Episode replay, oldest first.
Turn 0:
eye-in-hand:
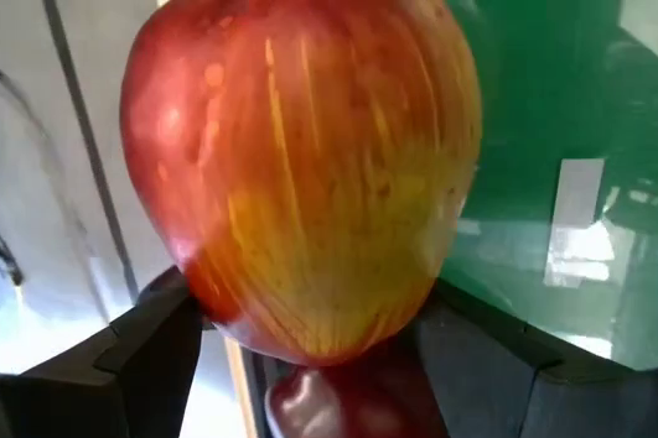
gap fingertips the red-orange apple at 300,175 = 55 millimeters
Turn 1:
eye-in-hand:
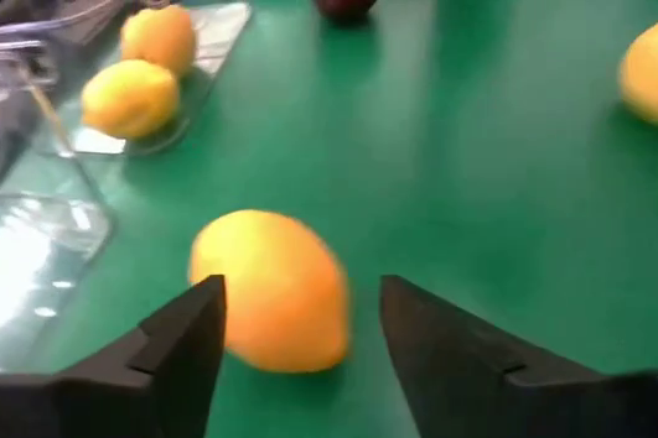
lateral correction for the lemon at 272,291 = left
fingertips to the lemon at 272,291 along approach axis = 32 millimeters
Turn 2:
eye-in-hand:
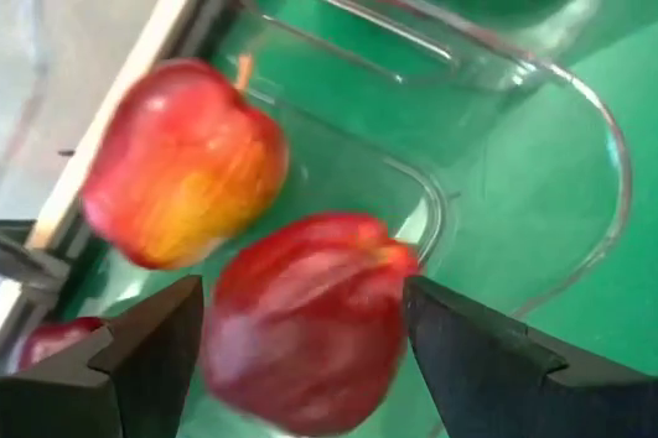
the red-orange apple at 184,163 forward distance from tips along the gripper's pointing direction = 40 millimeters
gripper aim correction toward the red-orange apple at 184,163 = left 40 millimeters, up 29 millimeters
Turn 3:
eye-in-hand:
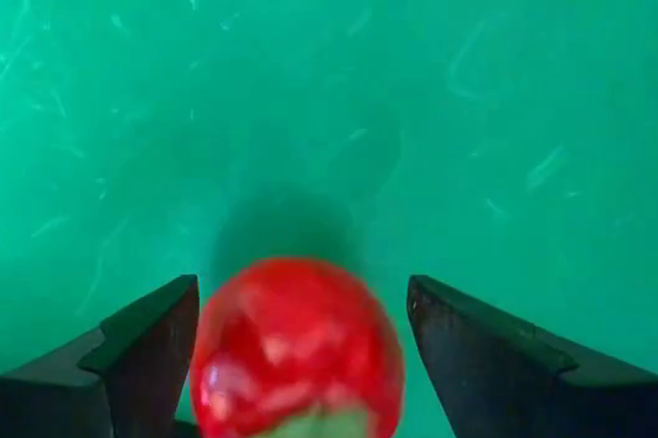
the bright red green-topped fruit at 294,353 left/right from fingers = left 4 millimeters
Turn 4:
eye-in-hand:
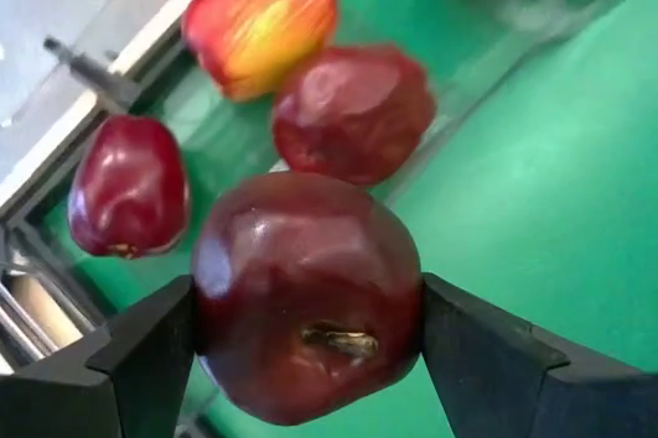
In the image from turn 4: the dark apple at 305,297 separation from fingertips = 24 millimeters
